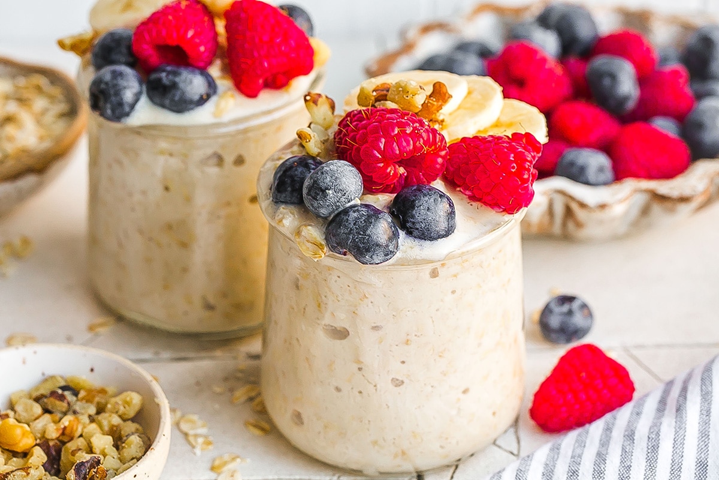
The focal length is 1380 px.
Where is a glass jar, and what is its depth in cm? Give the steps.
Pixel: (394, 353)
Edges: (262, 371), (523, 334)
Span in pixels = √((523 - 262)² + (371 - 334)²) = 264 px
Physical span ≈ 6.9 cm
Distance from the camera = focal length · physical span / span in pixels = 1380 · 6.9 / 264 = 36.1 cm
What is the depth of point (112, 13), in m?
0.40
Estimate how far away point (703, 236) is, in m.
0.49
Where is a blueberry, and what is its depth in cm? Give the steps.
Pixel: (363, 234)
Edges: (327, 225), (398, 242)
Span in pixels = √((398 - 327)² + (242 - 225)²) = 73 px
Physical span ≈ 1.7 cm
Distance from the camera = focal length · physical span / span in pixels = 1380 · 1.7 / 73 = 32.1 cm
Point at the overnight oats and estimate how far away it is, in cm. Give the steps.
Pixel: (399, 273)
Edges: (373, 474), (425, 74)
Span in pixels = √((425 - 373)² + (474 - 74)²) = 403 px
Physical span ≈ 10.4 cm
Distance from the camera = focal length · physical span / span in pixels = 1380 · 10.4 / 403 = 35.6 cm
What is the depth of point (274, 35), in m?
0.38
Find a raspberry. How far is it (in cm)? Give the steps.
Pixel: (390, 148)
Edges: (335, 132), (445, 164)
Span in pixels = √((445 - 335)² + (164 - 132)²) = 115 px
Physical span ≈ 2.8 cm
Distance from the camera = focal length · physical span / span in pixels = 1380 · 2.8 / 115 = 33.6 cm
